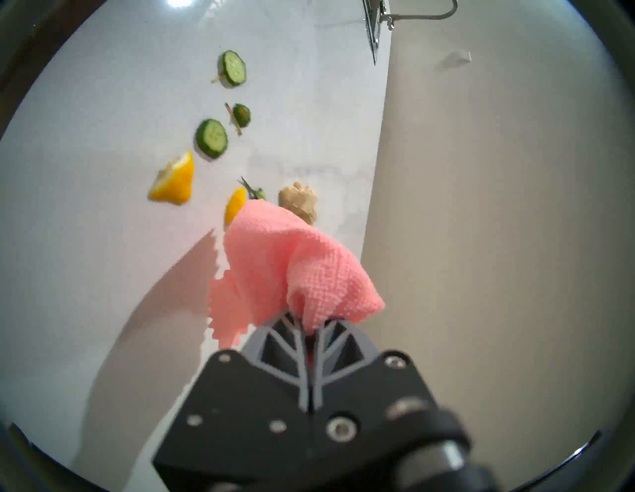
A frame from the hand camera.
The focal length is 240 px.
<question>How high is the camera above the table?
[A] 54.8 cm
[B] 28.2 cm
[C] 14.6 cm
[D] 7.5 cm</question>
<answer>[C] 14.6 cm</answer>
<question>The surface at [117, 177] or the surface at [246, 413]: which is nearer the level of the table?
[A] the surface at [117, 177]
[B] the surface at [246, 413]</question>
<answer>[A] the surface at [117, 177]</answer>
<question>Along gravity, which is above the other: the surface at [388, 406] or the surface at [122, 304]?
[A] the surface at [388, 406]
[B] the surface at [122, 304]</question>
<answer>[A] the surface at [388, 406]</answer>
